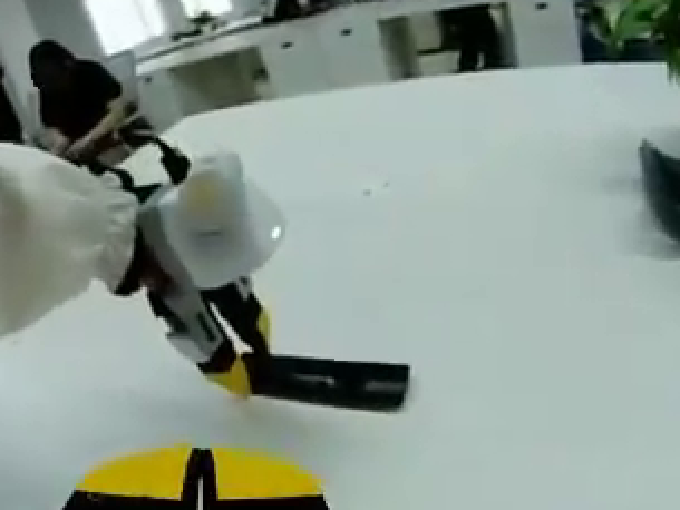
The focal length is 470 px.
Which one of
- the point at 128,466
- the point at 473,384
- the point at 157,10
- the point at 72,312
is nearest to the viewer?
the point at 128,466

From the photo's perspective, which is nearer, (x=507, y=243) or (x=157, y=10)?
(x=507, y=243)

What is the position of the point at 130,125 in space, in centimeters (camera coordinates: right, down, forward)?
(-101.3, -64.3, 208.9)

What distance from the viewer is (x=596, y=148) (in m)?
0.62

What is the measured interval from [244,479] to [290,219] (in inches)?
21.77

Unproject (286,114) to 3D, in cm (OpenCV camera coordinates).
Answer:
(-11.8, -33.0, 107.6)

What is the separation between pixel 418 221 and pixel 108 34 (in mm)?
4237

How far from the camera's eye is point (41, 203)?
0.22 m

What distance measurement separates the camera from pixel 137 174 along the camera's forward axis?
954 mm

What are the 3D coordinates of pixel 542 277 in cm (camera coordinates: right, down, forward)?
(20.3, 2.4, 43.5)

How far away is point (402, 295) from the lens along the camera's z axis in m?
0.46

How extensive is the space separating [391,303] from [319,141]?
494mm

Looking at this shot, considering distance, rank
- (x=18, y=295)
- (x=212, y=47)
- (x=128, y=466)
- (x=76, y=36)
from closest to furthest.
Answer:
(x=128, y=466), (x=18, y=295), (x=212, y=47), (x=76, y=36)

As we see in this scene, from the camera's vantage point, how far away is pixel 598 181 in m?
0.55

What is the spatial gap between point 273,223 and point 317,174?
1.515 ft

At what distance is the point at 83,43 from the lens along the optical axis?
320.2 cm

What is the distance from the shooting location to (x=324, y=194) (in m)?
0.67

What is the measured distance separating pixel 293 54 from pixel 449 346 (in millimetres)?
2590

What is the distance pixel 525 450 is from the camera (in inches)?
11.57

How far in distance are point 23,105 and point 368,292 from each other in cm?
242.1

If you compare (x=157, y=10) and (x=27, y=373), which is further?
(x=157, y=10)

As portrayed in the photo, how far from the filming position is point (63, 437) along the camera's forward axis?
35.8cm
